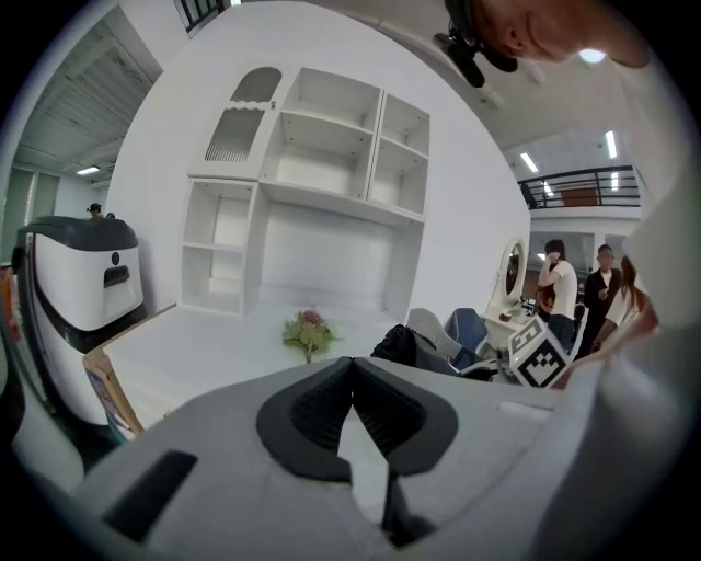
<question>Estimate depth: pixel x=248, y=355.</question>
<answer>It's roughly 37.0 cm from the lens.</answer>
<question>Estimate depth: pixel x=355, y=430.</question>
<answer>It's roughly 30.5 cm from the lens.</answer>
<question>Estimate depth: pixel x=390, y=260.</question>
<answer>It's roughly 95.3 cm from the lens.</answer>
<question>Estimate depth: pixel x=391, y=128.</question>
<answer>It's roughly 79.7 cm from the lens.</answer>
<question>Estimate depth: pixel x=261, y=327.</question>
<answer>It's roughly 52.9 cm from the lens.</answer>
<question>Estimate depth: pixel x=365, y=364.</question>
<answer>It's roughly 9.7 cm from the lens.</answer>
